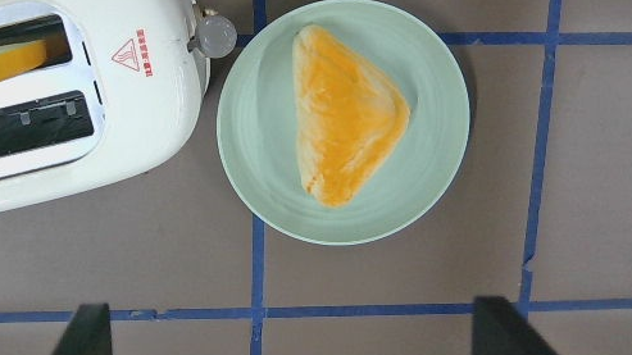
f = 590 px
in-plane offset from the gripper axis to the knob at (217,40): 28 millimetres left / 74 millimetres up
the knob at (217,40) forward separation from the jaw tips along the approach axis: 183 millimetres
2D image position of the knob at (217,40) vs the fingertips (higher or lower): higher
